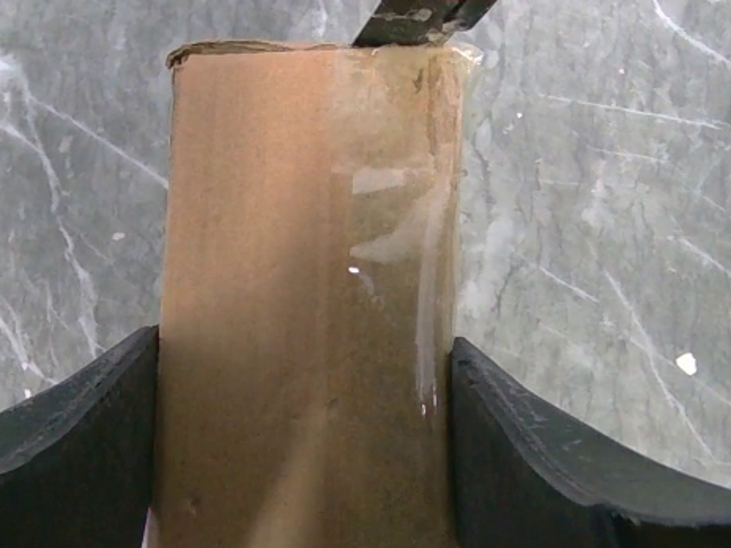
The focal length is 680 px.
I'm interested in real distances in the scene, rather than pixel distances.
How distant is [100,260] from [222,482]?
0.220 meters

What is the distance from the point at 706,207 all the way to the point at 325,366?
269 millimetres

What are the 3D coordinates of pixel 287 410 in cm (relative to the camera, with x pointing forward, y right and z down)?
(12.9, -1.5, 2.6)

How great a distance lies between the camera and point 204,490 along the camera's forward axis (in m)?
0.130

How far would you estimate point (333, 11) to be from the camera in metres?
0.342

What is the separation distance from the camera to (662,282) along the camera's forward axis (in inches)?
12.82

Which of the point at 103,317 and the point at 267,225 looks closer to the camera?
the point at 267,225

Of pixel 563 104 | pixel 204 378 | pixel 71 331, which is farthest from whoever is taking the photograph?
pixel 563 104

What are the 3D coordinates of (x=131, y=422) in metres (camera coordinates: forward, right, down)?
(0.117, -0.041, 0.026)

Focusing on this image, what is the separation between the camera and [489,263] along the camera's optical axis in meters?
0.325

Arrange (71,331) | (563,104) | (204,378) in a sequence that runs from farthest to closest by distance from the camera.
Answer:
(563,104) → (71,331) → (204,378)

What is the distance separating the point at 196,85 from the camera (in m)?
0.145

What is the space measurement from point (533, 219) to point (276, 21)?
0.162 metres

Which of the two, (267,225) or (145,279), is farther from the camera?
(145,279)

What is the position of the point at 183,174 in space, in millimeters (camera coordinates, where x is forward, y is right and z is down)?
(142, -39, -21)

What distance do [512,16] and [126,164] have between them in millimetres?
206

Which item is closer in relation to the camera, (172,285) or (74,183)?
(172,285)

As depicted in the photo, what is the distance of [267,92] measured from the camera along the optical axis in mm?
141

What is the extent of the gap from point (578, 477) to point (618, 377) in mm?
261

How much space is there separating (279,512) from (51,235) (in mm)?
246

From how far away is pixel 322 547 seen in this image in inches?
4.93

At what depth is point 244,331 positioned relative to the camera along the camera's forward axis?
13.3cm

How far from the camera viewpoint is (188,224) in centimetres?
14.0
